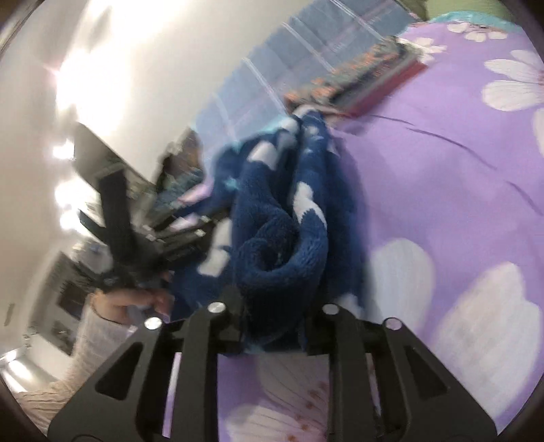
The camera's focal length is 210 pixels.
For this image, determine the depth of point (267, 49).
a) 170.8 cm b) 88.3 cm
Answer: b
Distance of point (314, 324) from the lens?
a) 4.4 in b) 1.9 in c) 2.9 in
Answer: c
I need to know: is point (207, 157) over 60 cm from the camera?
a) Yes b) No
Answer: a
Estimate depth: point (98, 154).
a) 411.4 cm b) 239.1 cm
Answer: b
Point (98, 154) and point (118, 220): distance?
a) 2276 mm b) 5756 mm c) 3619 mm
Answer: c
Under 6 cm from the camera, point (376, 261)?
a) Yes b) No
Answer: b
